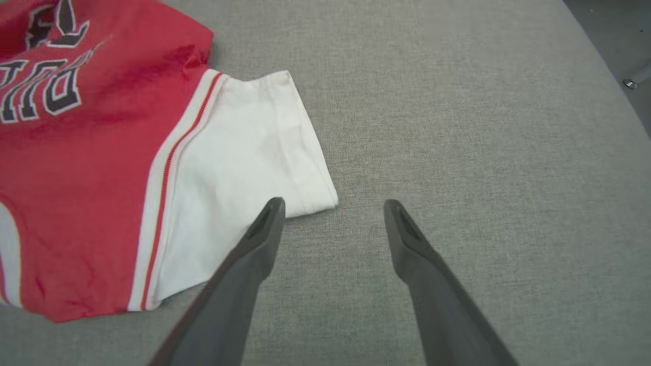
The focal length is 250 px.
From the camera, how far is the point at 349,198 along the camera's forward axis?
0.521 ft

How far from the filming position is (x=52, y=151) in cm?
15.9

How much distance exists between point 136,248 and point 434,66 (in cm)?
24.6

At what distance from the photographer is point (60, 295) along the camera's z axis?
5.29 inches

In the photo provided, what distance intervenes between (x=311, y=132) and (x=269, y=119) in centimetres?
3.0

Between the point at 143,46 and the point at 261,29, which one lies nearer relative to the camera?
the point at 143,46

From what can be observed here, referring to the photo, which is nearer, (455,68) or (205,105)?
(205,105)

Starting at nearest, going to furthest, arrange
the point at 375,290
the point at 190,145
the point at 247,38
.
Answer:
1. the point at 375,290
2. the point at 190,145
3. the point at 247,38

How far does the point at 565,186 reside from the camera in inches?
6.40

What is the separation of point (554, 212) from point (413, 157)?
0.314ft

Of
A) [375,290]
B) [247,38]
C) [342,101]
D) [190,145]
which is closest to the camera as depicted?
[375,290]

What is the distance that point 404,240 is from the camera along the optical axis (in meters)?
0.084

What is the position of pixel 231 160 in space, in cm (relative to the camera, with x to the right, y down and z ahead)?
(-6.1, -1.4, 16.0)

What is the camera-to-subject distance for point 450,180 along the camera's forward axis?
163 millimetres

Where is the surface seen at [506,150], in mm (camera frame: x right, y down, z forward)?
(126, -23, 171)

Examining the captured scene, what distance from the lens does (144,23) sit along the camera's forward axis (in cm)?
17.6

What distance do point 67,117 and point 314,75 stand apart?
0.178 m

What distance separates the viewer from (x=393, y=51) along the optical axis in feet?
0.663

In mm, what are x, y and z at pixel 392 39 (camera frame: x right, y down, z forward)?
(57, -121, 208)

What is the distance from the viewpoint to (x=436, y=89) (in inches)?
7.41

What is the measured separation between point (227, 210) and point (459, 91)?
0.188 meters

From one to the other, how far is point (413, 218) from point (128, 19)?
0.818ft
